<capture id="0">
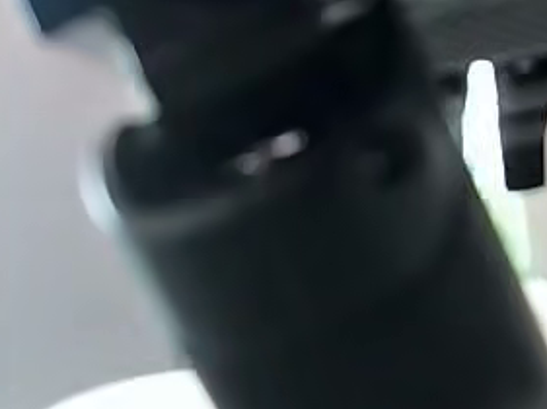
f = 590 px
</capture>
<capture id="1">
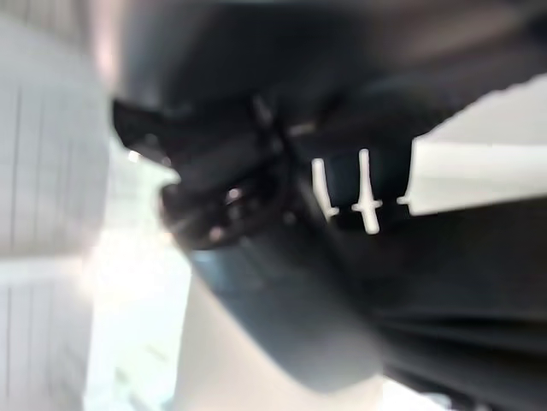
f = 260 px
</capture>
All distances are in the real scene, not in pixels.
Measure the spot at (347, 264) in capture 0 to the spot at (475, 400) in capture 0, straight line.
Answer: 2.1 cm
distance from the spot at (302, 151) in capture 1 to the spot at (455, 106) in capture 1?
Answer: 4.0 cm
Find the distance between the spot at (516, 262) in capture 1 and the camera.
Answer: 6.4 cm
